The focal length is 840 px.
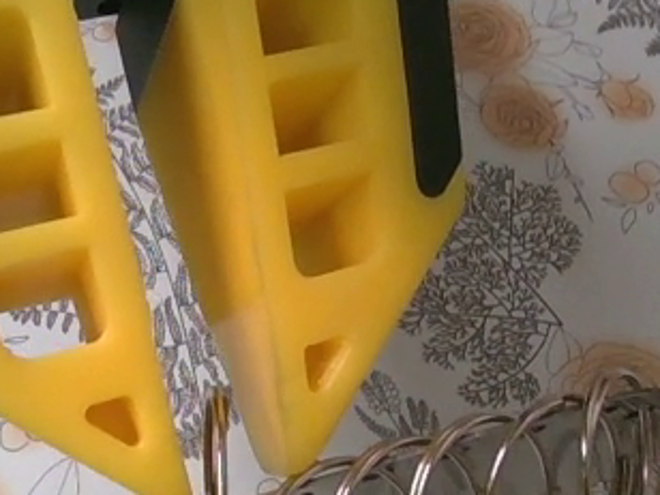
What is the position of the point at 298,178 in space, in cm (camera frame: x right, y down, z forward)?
(-0.4, -0.7, 9.1)

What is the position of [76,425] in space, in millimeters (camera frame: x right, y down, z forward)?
(-26, 18, 83)

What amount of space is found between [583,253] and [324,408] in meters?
0.198

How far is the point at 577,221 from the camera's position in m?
0.282

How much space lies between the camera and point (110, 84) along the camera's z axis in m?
0.292

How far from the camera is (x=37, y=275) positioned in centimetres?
8.3

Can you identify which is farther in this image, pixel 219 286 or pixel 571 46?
pixel 571 46

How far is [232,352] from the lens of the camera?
10.8 cm

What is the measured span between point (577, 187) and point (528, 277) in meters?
0.041

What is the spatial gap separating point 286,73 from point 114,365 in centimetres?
3.5

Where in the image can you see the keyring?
(217, 468)

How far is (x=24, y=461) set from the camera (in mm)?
219

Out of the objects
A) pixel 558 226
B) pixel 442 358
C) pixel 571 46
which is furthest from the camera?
pixel 571 46

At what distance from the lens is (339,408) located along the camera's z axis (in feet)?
0.317

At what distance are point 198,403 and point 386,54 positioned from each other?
0.162 meters

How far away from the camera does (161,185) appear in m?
0.126

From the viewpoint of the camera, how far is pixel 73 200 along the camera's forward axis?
0.080m

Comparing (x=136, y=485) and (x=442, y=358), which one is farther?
(x=442, y=358)
